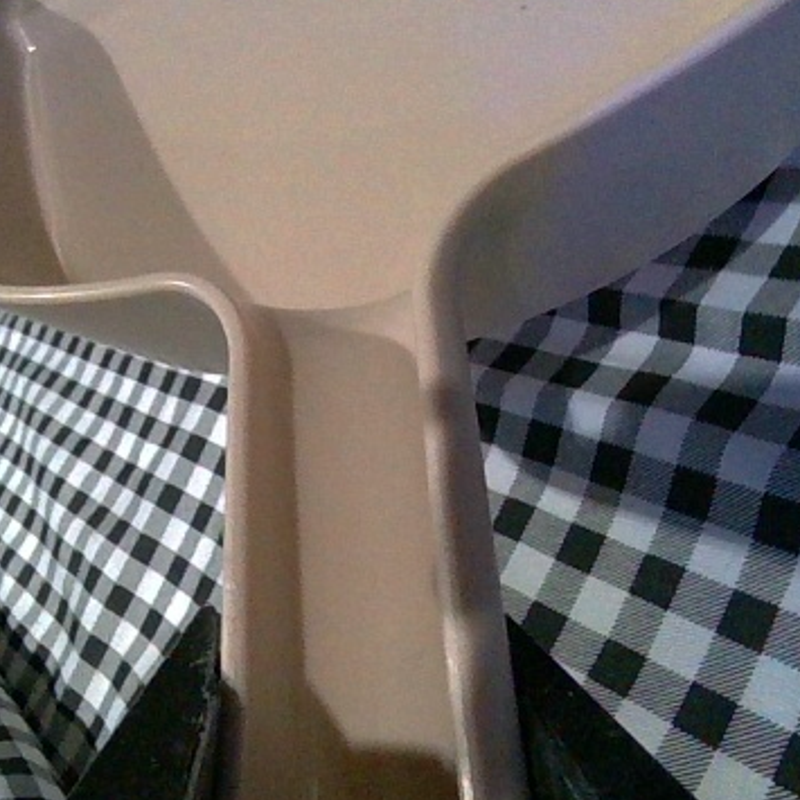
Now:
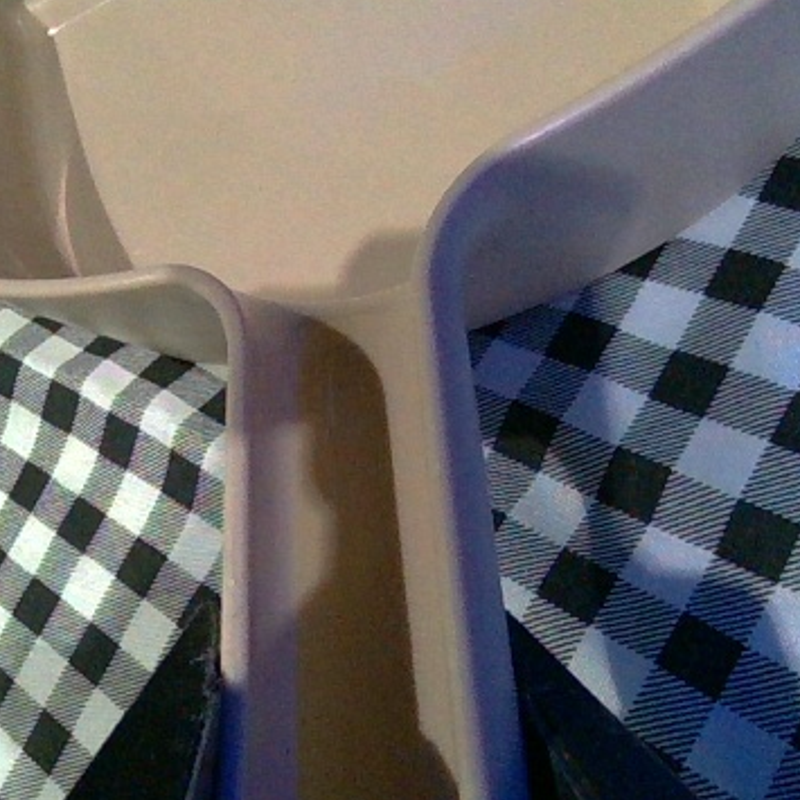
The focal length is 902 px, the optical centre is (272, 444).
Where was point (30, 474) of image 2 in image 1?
hidden
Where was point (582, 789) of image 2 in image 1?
on the gripper
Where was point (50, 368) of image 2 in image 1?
hidden
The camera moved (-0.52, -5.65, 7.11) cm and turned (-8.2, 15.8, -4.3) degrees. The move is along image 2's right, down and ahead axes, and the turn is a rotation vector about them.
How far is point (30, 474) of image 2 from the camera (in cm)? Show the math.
Match in image 1: hidden, so can't triangulate
Depth ≈ 21.4 cm
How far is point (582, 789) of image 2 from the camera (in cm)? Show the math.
Match in image 1: it moves with the camera, so can't triangulate
Depth ≈ 7.2 cm
